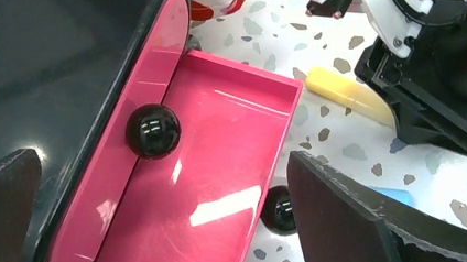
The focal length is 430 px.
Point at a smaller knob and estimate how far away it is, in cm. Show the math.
Position in the image: (153, 129)
Opposite edges: (153, 105), (153, 159)
Apparent span = 159 - 105 = 54 px
Actual span ~ 2.9 cm
Depth = focal length * actual span / apparent span = 430 * 2.9 / 54 = 23.1 cm
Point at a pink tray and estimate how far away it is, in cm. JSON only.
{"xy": [171, 260], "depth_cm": 27.0}
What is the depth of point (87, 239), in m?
0.216
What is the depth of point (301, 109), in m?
0.390
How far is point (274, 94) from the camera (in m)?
0.303
